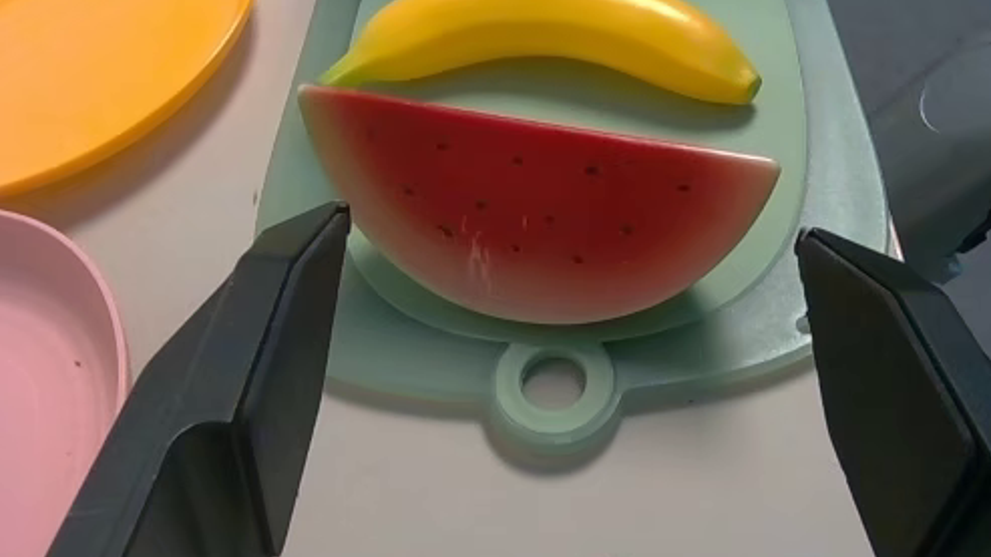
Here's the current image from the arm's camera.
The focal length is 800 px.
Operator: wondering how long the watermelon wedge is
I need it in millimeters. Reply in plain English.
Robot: Tip to tip, the watermelon wedge measures about 112 mm.
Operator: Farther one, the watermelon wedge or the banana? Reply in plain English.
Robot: For the watermelon wedge versus the banana, the deeper object is the banana.
